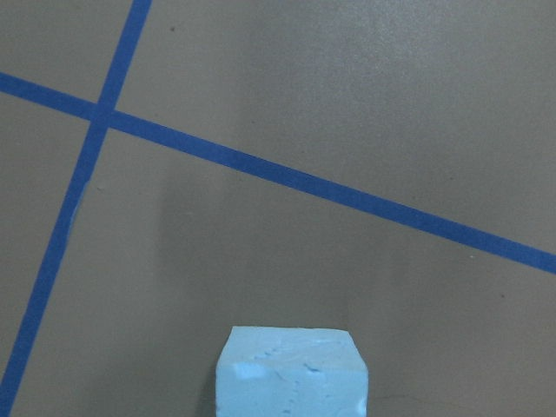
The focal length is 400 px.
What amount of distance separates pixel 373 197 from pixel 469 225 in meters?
0.053

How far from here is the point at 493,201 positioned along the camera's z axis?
215 millimetres

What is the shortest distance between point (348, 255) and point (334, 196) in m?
0.032

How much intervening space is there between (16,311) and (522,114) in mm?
290

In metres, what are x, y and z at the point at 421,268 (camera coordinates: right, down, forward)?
(0.077, 0.033, 0.214)

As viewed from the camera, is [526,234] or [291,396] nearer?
[291,396]

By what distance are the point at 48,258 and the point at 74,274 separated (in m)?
0.016

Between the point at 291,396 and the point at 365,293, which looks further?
the point at 365,293

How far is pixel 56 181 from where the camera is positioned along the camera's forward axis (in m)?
0.213

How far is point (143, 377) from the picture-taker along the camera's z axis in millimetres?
213

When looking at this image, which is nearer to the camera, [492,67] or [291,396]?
[291,396]

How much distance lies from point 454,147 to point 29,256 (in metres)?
0.234

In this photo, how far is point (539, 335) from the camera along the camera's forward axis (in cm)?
21.4

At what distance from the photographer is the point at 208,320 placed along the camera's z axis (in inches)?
8.40

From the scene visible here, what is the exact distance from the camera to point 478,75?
21.5 centimetres

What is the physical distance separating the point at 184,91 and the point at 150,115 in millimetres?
22

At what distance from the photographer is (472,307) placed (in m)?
0.214

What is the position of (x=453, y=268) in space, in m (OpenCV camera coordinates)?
(0.094, 0.033, 0.214)

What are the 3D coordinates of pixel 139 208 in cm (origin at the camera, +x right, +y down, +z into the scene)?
(-7.4, 0.1, 21.4)

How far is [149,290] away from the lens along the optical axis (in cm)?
21.3

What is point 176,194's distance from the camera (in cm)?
21.4
